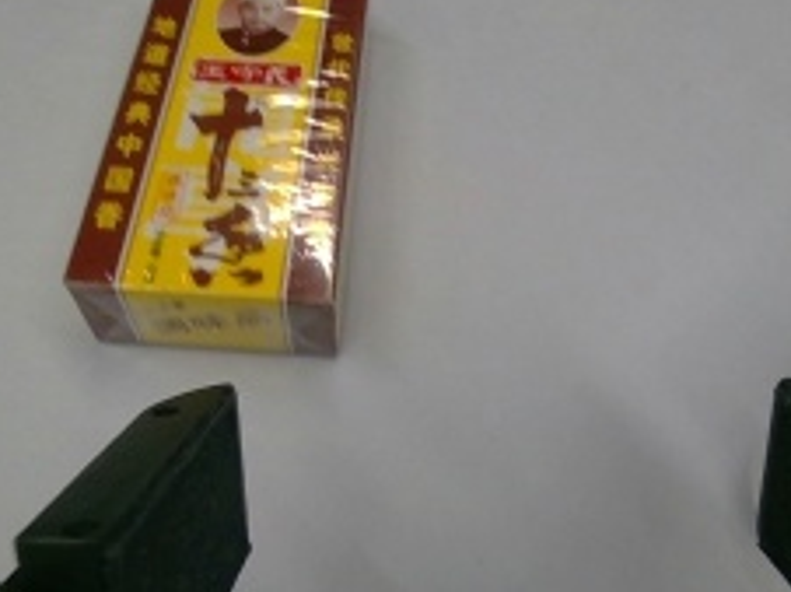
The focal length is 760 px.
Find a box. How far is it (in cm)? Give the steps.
Position in the image: (208, 260)
Endpoints: (106, 142), (347, 162)
Size in the image = √((347 - 106)² + (162 - 142)²) = 242 px
Actual size ≈ 5.8 cm
Depth = focal length · actual size / size in the image = 760 · 5.8 / 242 = 18.2 cm
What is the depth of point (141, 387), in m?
0.180
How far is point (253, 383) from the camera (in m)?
0.182
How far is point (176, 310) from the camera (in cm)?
17.1
